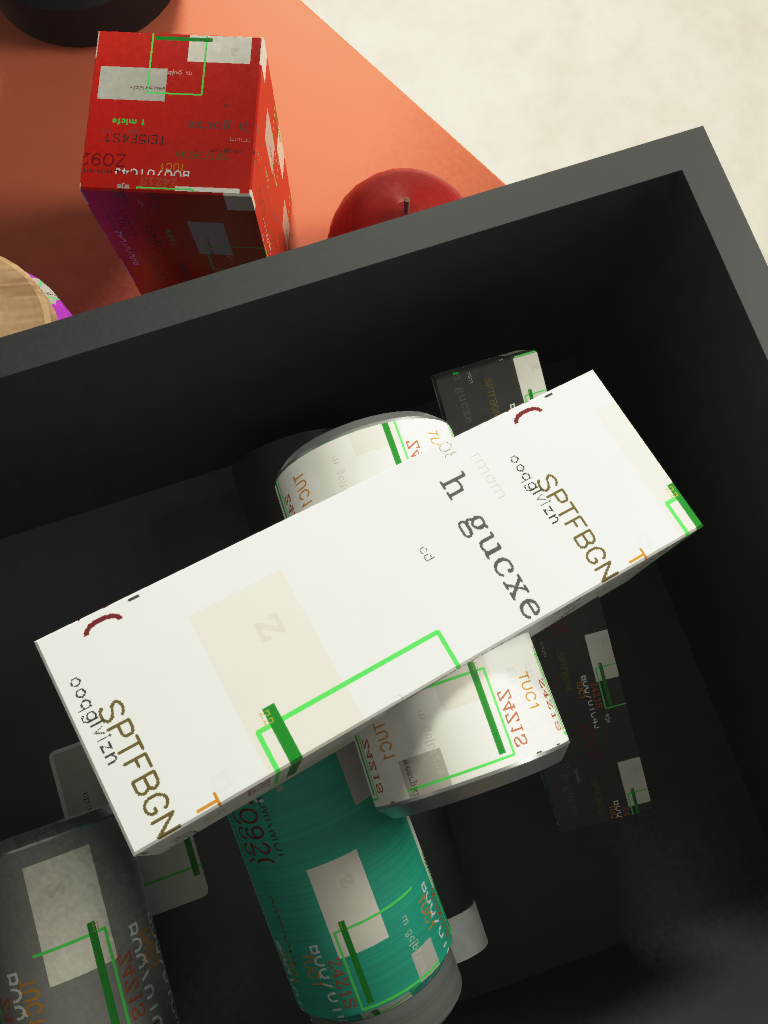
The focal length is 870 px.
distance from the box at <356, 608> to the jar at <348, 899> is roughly 0.12 m
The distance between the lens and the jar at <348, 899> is 0.30 m.
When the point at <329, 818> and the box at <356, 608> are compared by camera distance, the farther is the point at <329, 818>.
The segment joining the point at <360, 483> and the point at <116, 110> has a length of 0.20 m.
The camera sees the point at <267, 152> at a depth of 0.38 m.
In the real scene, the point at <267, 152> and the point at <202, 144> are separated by 0.04 m, point to point.
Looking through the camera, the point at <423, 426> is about 0.29 m away.
